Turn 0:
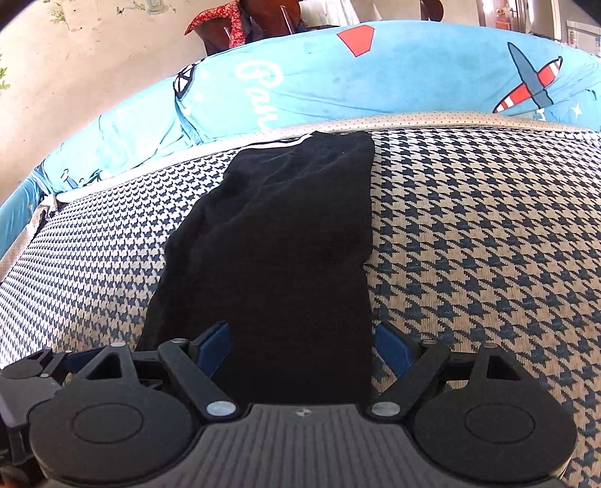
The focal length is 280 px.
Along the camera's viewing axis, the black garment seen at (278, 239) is 0.238 m out.
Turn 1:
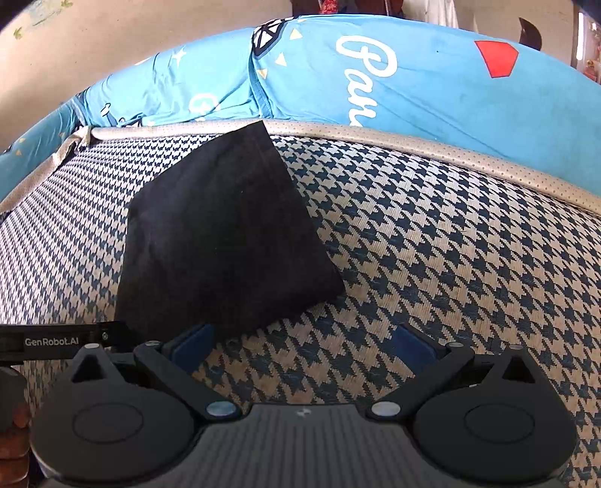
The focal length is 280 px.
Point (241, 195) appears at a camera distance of 0.231 m.
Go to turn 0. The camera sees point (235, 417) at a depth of 0.054 m.
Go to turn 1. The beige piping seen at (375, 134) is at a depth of 0.322 m.
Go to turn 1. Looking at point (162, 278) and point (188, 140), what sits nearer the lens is point (162, 278).
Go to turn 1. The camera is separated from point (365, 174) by 0.282 m.
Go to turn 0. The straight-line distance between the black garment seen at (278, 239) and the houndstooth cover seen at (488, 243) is 0.188 m.
